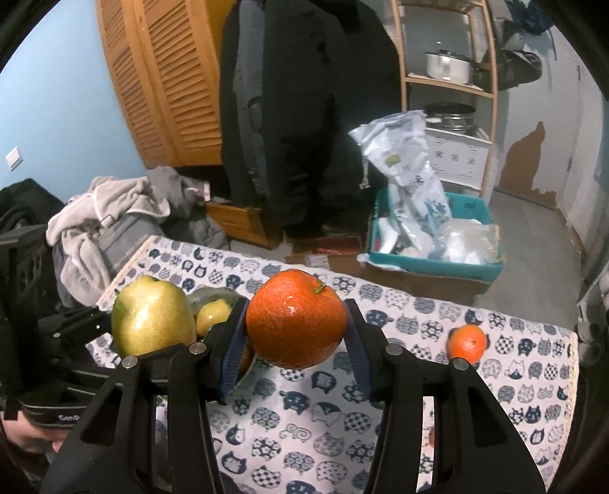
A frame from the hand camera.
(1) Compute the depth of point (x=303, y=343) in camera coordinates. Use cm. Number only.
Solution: 8.8
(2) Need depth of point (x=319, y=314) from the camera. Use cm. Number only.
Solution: 9.0
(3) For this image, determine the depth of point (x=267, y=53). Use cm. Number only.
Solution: 41.7
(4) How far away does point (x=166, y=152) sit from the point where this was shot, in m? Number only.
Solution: 0.922
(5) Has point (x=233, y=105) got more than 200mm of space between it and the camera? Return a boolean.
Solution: True
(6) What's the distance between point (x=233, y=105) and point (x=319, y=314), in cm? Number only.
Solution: 64.8
